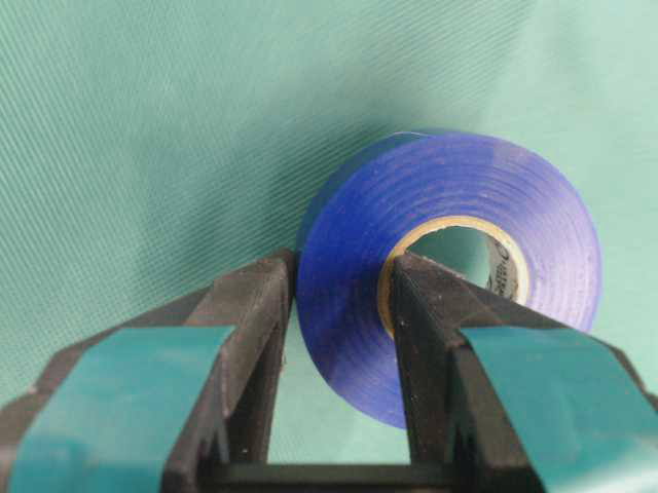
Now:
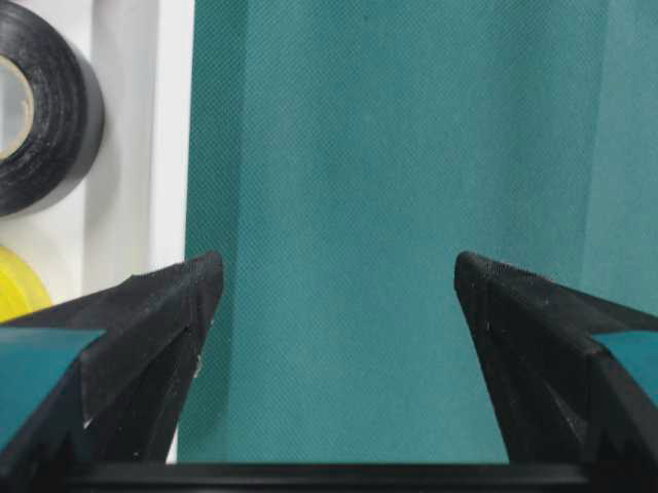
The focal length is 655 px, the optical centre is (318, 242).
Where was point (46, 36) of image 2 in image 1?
out of view
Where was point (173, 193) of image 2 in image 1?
out of view
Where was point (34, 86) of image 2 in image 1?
out of view
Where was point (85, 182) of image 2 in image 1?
out of view
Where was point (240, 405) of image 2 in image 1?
out of view
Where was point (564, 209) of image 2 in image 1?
hidden
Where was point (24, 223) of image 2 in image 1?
out of view
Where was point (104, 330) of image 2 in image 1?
on the gripper
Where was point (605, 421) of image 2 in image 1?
on the gripper
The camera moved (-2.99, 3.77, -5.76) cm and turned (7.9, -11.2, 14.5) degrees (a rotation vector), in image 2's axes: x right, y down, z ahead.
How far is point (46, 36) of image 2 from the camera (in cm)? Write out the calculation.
Match in image 1: out of view, so can't triangulate
Estimated depth ≈ 20.6 cm
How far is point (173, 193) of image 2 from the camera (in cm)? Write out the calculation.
Match in image 1: out of view, so can't triangulate
Estimated depth ≈ 18.7 cm
